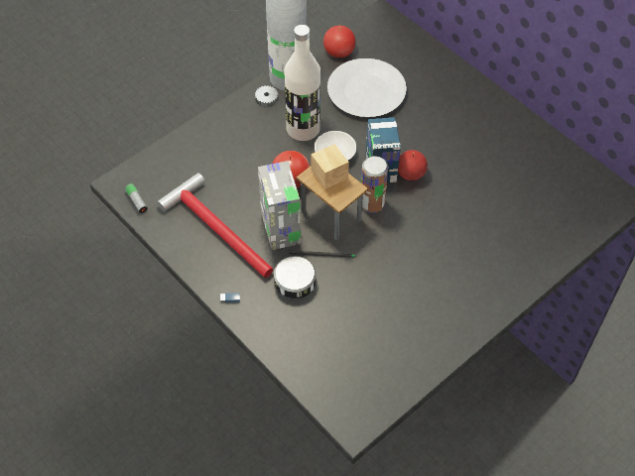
Distance of the hammer at 212,221 from camera < 4 ft? (Y/N)
N
Distance of the gear at 266,96 from camera < 20 ft? (Y/N)
Y
Distance of the box at 280,204 from camera < 10 ft? (Y/N)
Y
Distance of the block at 329,166 from camera < 20 ft? (Y/N)
Y
Distance of the spot at pixel 122,259 from camera < 5 ft? (Y/N)
N
